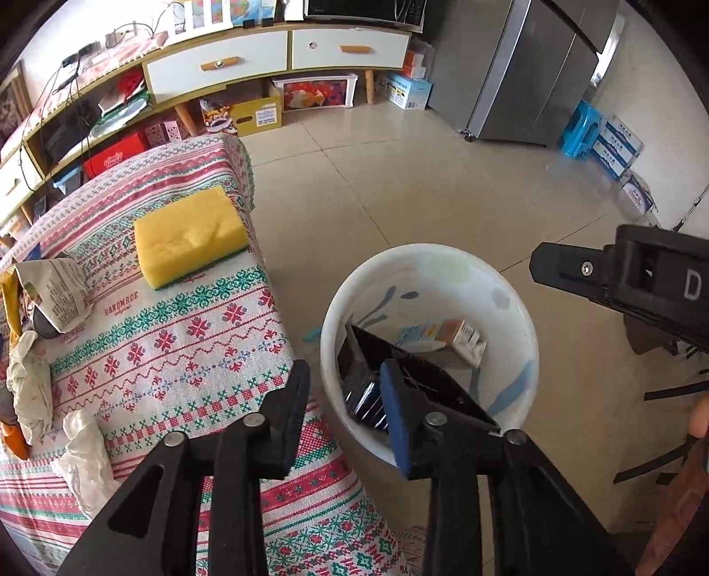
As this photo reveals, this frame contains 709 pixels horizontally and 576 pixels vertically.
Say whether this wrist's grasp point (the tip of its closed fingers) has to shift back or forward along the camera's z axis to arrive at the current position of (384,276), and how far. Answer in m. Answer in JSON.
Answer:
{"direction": "forward", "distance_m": 0.102}

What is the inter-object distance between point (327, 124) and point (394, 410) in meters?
1.079

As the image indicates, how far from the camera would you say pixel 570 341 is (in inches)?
23.44

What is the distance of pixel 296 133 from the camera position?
844mm

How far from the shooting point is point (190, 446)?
0.203 ft

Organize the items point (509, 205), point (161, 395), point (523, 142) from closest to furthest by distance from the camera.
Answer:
point (161, 395), point (509, 205), point (523, 142)

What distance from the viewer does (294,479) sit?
141mm

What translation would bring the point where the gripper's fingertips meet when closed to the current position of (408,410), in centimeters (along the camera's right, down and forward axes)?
(2.0, 0.1, -5.0)

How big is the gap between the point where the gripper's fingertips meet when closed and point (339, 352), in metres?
0.071

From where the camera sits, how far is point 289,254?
0.611 m

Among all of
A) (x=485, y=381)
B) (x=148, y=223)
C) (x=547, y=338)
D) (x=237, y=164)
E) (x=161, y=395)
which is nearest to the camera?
(x=161, y=395)

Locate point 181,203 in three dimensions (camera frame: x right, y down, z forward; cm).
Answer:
(-13.8, -8.0, 18.7)

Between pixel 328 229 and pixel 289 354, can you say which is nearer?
pixel 289 354

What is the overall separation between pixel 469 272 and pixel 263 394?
0.205 m

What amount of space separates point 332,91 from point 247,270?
108.2 cm

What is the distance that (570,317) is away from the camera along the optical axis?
635mm

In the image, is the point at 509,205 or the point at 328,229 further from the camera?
the point at 509,205

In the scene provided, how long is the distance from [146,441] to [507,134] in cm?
148.7

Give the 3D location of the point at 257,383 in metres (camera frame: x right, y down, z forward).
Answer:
(-0.059, 0.056, 0.168)

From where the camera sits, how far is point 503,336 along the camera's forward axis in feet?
0.743

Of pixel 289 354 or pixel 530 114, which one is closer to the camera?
pixel 289 354

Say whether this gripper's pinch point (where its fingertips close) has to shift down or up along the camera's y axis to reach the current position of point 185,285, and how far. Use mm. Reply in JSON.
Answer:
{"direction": "up", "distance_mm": 45}

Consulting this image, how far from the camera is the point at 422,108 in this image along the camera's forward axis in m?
1.054

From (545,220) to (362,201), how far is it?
728 millimetres

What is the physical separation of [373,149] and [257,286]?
835 mm

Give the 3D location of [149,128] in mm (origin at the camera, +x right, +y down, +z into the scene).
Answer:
(-773, -665, 693)

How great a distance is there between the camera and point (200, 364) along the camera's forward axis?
0.166 metres
